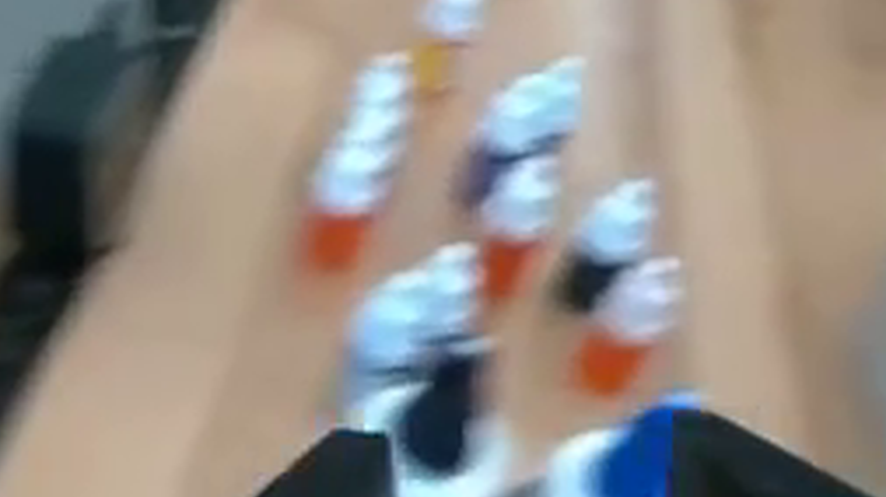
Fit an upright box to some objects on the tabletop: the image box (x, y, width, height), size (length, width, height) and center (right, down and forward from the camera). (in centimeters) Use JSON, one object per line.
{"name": "white bottle", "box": [424, 242, 56, 101], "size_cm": [1.6, 1.3, 4.3], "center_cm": [-0.1, 2.2, 31.4]}
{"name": "small dropper bottle", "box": [574, 259, 109, 137], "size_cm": [2.0, 1.6, 4.2], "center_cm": [5.4, 2.6, 33.4]}
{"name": "small dropper bottle", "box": [305, 144, 84, 129], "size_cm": [1.8, 1.5, 3.9], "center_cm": [-3.0, -1.0, 34.0]}

